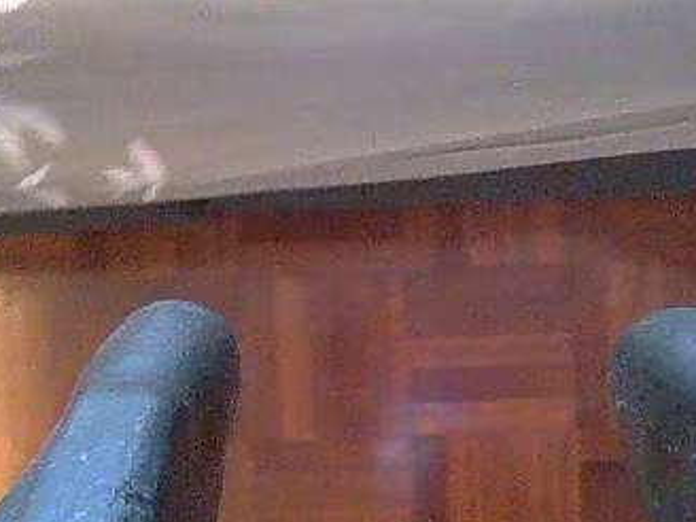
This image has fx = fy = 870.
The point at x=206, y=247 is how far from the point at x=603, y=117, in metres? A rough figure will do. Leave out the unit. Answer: 0.39
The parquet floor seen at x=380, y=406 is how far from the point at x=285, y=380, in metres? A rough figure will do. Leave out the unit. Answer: 0.08
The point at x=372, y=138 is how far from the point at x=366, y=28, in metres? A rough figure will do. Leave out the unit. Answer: 0.08
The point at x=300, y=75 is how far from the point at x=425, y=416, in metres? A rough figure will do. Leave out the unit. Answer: 0.41
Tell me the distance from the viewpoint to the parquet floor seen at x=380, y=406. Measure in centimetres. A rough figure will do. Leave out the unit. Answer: 67
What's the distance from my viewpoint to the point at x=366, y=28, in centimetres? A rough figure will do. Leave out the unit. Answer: 28
